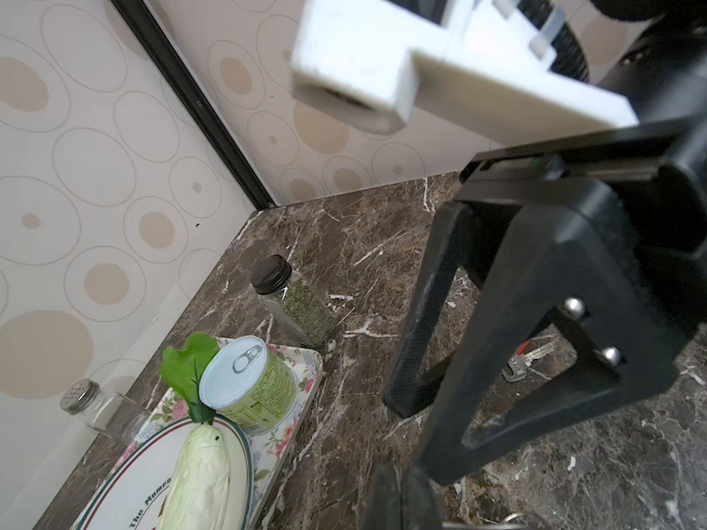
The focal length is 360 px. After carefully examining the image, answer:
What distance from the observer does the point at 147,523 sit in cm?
35.9

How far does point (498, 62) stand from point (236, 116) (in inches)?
27.99

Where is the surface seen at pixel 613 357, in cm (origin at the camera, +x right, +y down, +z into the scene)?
(7.4, 2.5, 9.2)

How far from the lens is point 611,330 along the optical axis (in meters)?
0.089

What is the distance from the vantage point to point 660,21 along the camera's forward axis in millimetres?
111

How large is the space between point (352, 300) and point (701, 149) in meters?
0.403

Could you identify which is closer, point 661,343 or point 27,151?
point 661,343

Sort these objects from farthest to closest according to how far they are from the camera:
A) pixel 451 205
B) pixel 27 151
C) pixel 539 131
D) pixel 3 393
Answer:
pixel 27 151, pixel 3 393, pixel 451 205, pixel 539 131

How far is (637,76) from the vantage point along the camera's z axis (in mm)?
107

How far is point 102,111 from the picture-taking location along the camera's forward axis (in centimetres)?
59.1

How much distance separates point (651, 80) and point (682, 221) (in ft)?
0.185

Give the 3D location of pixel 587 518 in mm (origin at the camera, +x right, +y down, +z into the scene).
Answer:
(157, 158, 212)

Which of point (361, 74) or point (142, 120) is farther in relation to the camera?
point (142, 120)

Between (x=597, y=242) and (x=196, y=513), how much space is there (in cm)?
34.5

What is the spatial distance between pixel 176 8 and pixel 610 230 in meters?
0.728

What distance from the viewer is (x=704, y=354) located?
241 millimetres

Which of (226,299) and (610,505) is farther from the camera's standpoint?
(226,299)

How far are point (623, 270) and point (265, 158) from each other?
0.746 meters

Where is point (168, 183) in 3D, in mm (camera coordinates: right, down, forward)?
(-312, -130, 667)

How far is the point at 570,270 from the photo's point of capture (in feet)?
0.270

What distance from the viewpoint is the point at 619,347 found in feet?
0.298

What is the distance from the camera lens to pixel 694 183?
65 mm

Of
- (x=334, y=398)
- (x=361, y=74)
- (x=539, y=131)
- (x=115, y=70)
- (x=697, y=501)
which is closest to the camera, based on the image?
(x=361, y=74)
